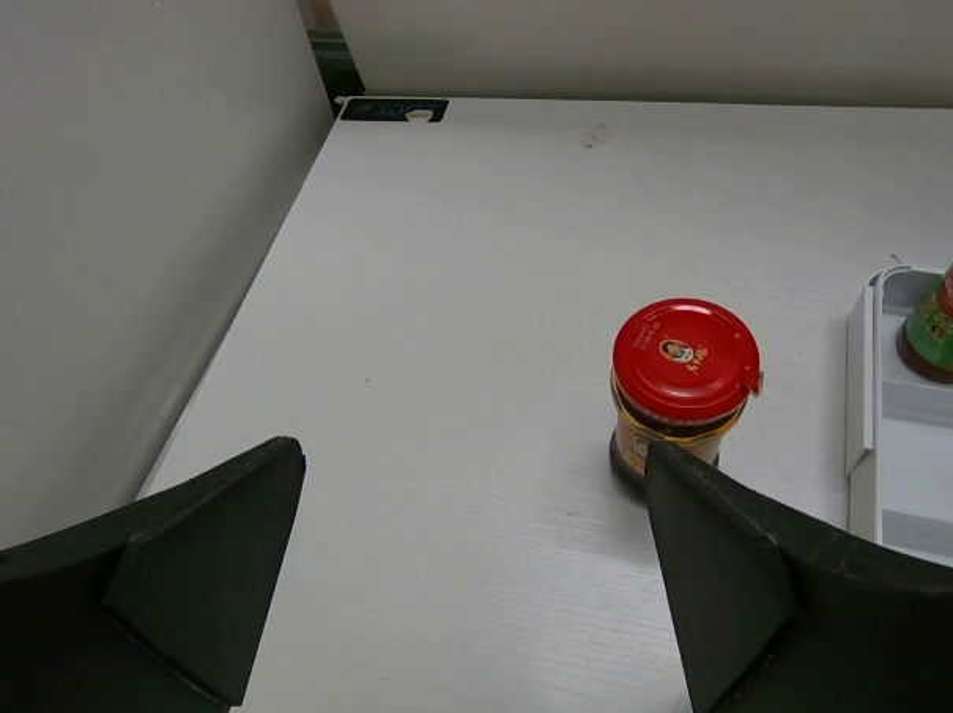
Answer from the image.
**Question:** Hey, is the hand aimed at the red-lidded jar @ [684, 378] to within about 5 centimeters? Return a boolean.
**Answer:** False

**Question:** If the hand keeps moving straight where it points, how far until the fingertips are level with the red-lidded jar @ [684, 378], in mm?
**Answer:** ~97 millimeters.

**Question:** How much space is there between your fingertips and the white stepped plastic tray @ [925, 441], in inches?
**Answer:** ~13.8 inches.

